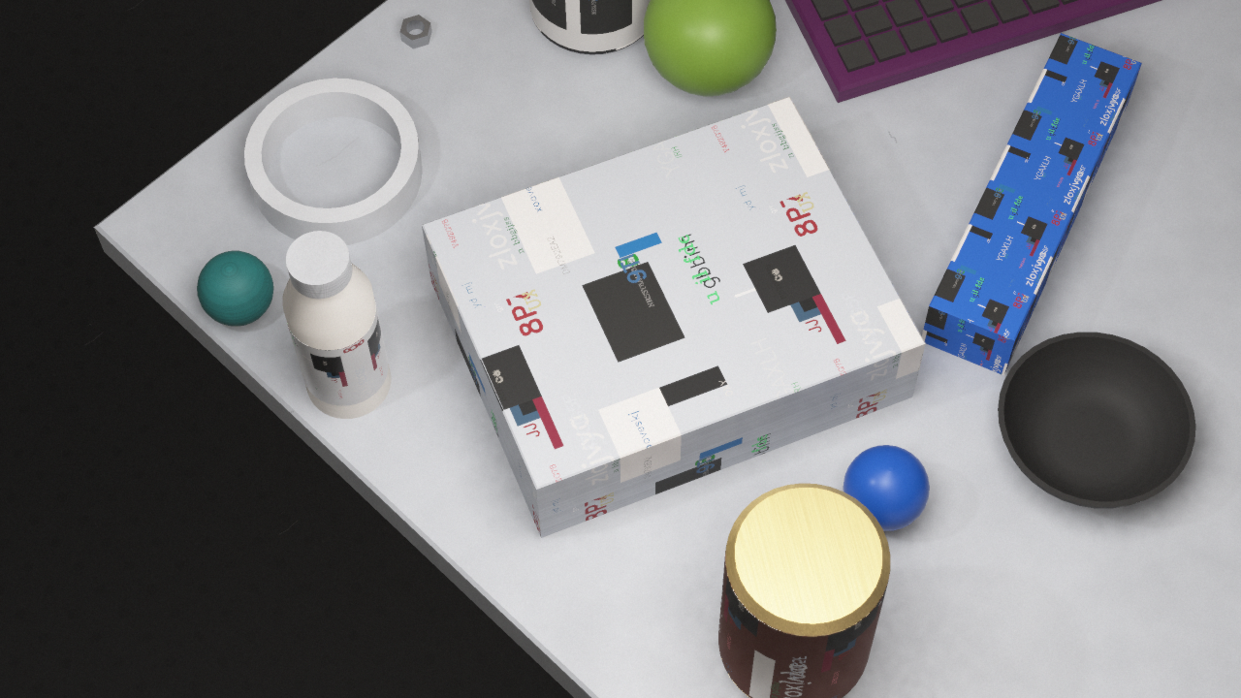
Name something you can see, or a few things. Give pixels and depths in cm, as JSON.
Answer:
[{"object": "bottle", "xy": [334, 328], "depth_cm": 104.5}, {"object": "nut", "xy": [412, 25], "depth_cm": 124.1}]

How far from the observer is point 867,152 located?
1.201 meters

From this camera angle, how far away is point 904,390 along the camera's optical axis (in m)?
1.115

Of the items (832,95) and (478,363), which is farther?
(832,95)

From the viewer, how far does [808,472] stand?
110.8 cm

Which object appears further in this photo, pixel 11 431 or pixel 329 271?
pixel 11 431

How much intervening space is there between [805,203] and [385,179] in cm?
23.9

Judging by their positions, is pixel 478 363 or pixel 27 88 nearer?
pixel 478 363

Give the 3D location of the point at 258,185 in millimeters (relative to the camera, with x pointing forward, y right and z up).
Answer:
(1166, -195, 88)

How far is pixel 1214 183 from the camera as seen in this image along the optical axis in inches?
46.83

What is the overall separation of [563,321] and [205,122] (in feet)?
3.924

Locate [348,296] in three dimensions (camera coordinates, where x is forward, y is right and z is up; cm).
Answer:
(103.9, -13.0, 2.5)

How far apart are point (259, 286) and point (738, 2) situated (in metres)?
0.298

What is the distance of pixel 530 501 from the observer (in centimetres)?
107.9

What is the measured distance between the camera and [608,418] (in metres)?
1.057

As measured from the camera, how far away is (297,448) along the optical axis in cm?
201.6

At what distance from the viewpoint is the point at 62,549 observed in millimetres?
1969

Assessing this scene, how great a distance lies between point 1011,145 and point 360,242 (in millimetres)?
354
